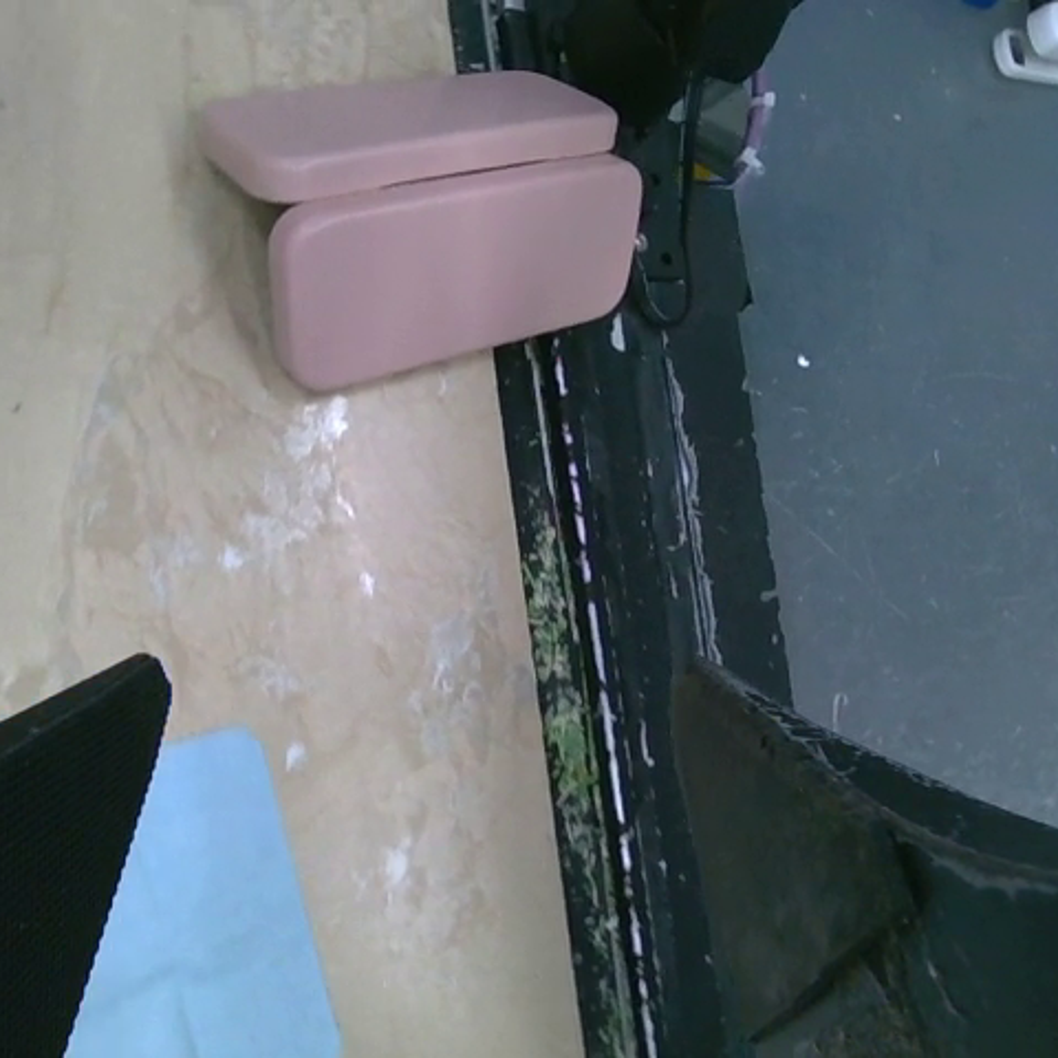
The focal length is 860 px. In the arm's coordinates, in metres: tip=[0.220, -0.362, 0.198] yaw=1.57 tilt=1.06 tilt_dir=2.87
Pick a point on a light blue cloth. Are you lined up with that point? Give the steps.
Light blue cloth: pixel (206, 970)
Going straight down, the gripper lands at: (227, 680)
Error right in the picture ≈ -0.003 m
Error up in the picture ≈ -0.099 m
Picture right, in the arm's axes = (cos(yaw), sin(yaw)) = (cos(1.57), sin(1.57)) = (0.001, 1.000)
Picture up, in the arm's axes = (-sin(yaw), cos(yaw)) = (-1.000, 0.001)
Move = error right × picture right + error up × picture up = -0.003 × (0.001, 1.000) + (-0.099) × (-1.000, 0.001) = (0.099, -0.003) m
Goal = tip + move = (0.220, -0.362) + (0.099, -0.003) = (0.319, -0.365) m
Distance to move = √(0.099² + (-0.003)²) = 0.099 m
Lined up (within 0.02 m)? 0.099 ≥ 0.02, so no
